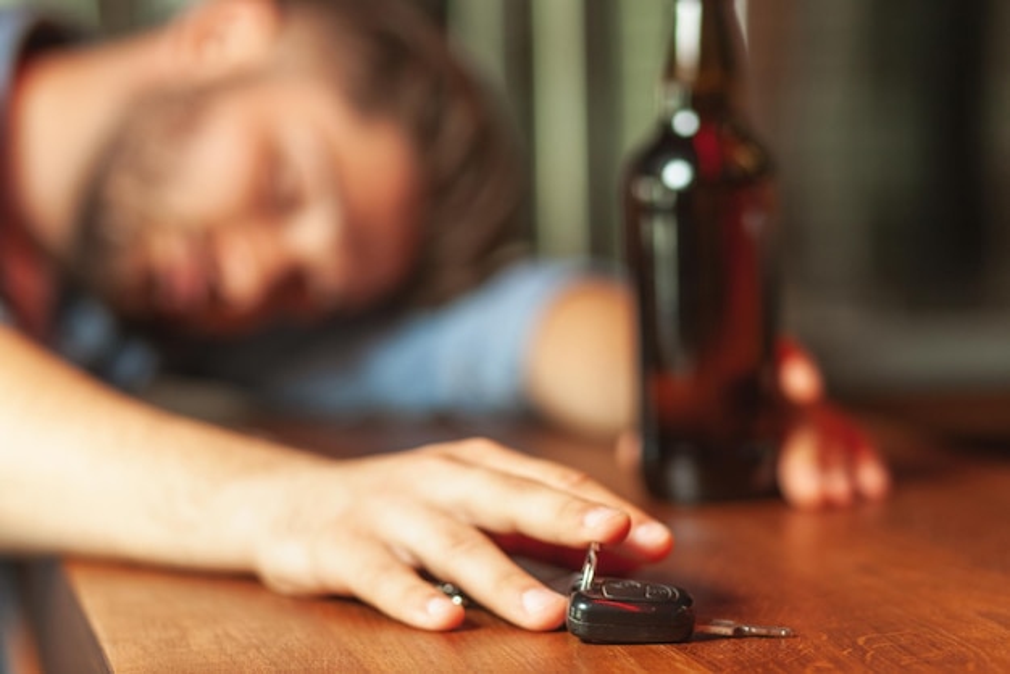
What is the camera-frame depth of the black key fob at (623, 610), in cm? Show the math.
Edges: (566, 613), (695, 613)
Physical span across the line of sight ≈ 5.5 cm
Span in pixels = 695 - 566 = 129 px
Focal length ≈ 1290 px
Distance = focal length * physical span / span in pixels = 1290 * 5.5 / 129 = 55.0 cm
